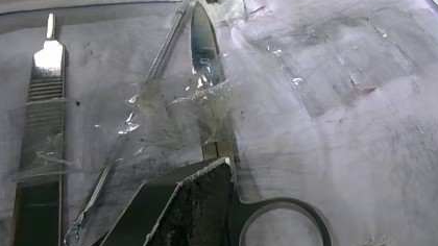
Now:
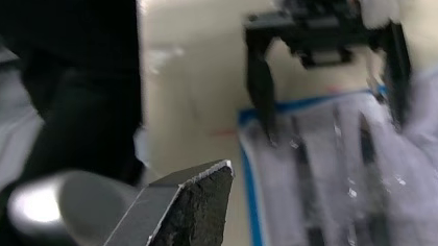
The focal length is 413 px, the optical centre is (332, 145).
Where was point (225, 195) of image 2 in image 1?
on the gripper
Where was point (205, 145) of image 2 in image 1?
out of view
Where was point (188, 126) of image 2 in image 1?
out of view
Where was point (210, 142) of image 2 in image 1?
out of view
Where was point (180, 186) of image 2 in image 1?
on the gripper
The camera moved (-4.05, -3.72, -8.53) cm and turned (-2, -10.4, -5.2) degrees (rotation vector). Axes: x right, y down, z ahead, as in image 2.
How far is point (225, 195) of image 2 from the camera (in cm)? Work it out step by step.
Same point in image 1: it moves with the camera, so can't triangulate
Estimated depth ≈ 9.5 cm
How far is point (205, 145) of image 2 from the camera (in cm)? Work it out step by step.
Same point in image 1: out of view, so can't triangulate
Estimated depth ≈ 23.3 cm
